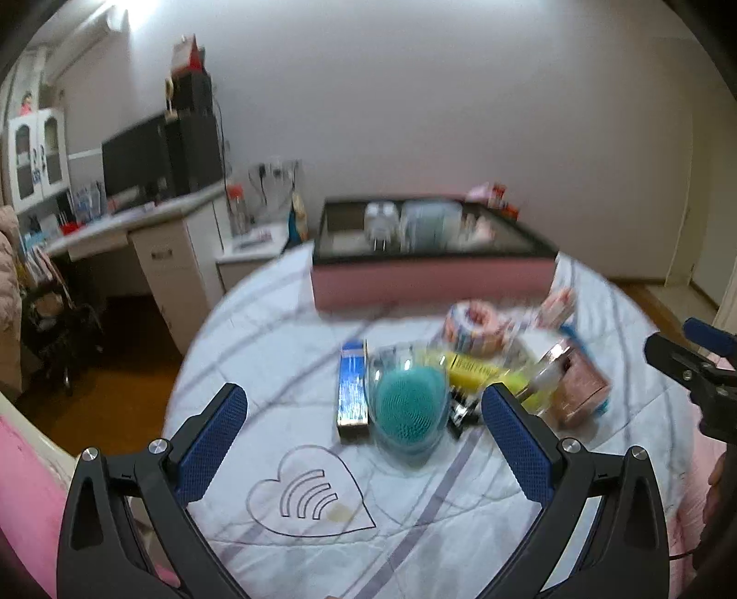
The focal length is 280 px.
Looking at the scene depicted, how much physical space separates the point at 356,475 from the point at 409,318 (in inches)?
6.30

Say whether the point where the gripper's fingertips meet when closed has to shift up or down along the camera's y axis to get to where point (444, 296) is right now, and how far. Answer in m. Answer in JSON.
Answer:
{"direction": "up", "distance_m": 0.043}

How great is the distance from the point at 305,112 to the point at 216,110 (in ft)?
1.54

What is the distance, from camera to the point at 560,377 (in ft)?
0.50

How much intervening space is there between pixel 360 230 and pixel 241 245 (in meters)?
0.91

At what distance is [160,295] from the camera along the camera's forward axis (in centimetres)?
100.1

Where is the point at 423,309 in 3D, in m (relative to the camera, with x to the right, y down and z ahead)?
(0.061, 0.006, 0.279)

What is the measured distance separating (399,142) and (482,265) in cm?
120.4

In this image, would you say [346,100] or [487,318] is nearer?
[487,318]

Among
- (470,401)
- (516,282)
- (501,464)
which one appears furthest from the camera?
(516,282)

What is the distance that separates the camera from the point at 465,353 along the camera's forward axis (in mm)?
224

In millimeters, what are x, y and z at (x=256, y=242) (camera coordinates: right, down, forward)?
(-472, -276, 1192)

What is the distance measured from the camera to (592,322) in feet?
0.79

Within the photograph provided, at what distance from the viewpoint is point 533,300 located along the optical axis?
0.28 m

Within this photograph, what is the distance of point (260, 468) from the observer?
14.1cm

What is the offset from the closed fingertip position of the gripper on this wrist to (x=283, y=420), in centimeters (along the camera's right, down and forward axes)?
(-5.2, 4.3, 4.2)

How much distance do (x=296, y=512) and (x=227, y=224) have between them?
52.73 inches

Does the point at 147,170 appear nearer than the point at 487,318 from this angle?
No

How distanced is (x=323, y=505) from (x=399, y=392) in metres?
0.08

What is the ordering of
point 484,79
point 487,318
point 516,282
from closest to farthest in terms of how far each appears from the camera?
point 487,318
point 516,282
point 484,79

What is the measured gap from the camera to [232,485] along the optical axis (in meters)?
0.13

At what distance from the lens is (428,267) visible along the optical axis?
268 millimetres

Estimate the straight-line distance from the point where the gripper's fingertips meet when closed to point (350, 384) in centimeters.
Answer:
6.1

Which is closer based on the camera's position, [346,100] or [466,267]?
[466,267]

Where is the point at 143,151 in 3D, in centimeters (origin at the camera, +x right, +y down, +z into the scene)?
(-111.2, -77.2, 96.2)

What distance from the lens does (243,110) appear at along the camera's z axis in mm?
1069

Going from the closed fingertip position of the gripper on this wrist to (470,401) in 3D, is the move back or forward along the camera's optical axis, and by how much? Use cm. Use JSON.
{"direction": "forward", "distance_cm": 4.6}
